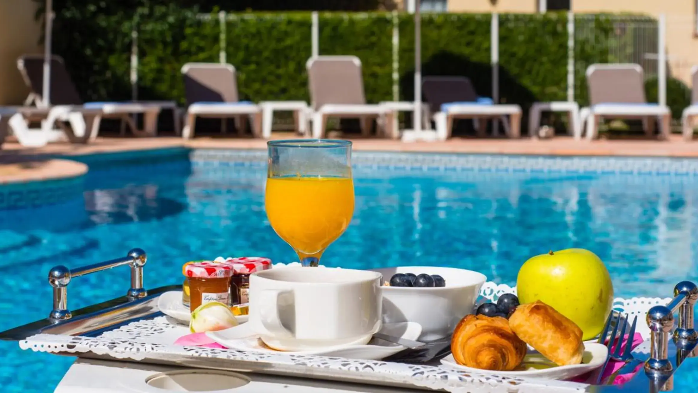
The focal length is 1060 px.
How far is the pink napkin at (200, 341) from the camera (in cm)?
155.6
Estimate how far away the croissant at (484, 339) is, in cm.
142.4
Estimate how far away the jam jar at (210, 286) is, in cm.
169.8
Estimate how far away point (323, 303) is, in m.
1.45
